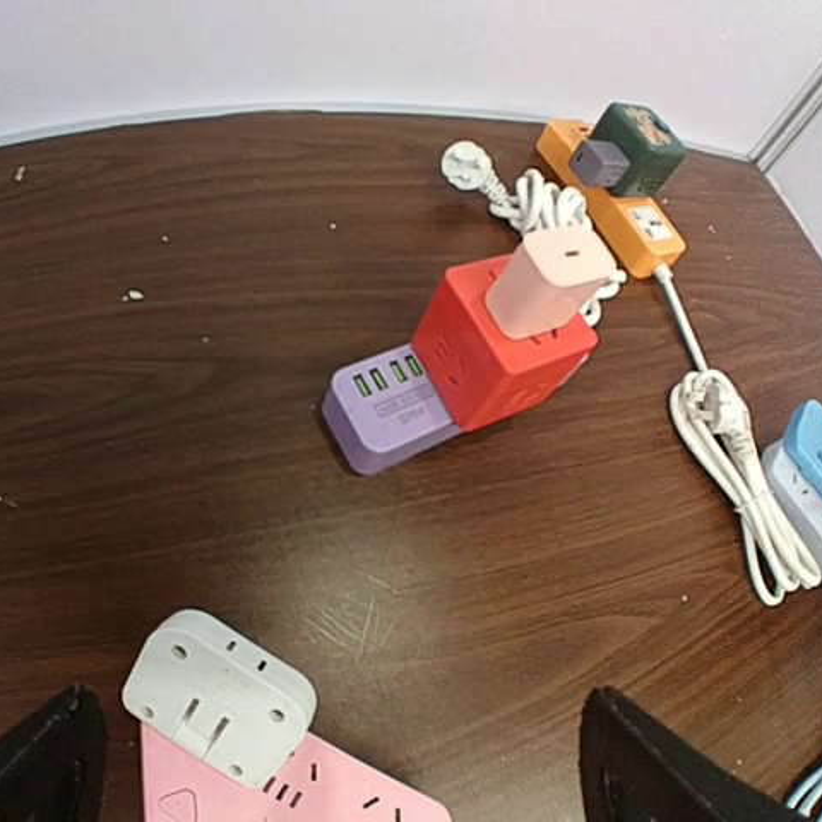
(1) Splitting the image down the middle, would the right piece hold more or less of the white adapter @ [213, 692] than the left piece?
1. more
2. less
Solution: 2
(2) If this photo were mirrored horizontally, would the purple power strip appear to the left or right of the white adapter?
1. left
2. right
Solution: 1
(3) Using a camera frame where z increases straight out from the lens, is the z value of the purple power strip smaller than that of the white adapter?
1. yes
2. no
Solution: 2
(4) If a horizontal line sweeps down the photo from its top edge, which would it touch first, the purple power strip or the white adapter?
1. the white adapter
2. the purple power strip
Solution: 2
(5) Dragging both straight at the camera, does the purple power strip reach it after the white adapter?
1. yes
2. no
Solution: 1
